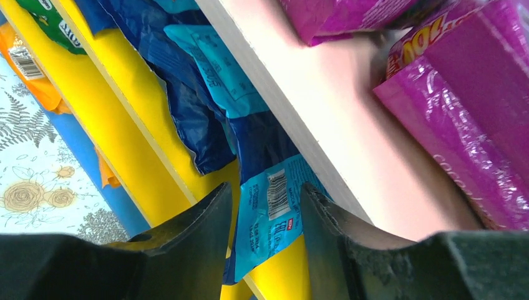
1. Which half of a mirrored copy of this photo contains the part of the bright blue candy bag @ <138, 15>, right or left?
Right.
2. Does the right side of the frame lie nearer to the green candy bag @ <53, 26> than the left side does?
No.
